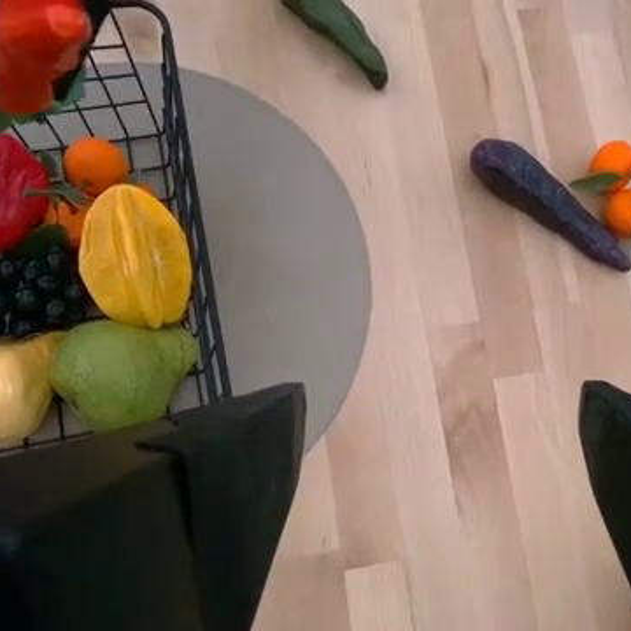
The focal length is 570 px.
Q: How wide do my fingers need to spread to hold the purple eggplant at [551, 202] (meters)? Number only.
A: 0.04
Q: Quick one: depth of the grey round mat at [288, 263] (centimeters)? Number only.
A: 46
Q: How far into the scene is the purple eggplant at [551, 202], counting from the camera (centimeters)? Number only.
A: 47
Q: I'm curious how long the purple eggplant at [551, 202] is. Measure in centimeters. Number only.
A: 17
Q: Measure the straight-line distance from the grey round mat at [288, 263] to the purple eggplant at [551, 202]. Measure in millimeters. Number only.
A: 224
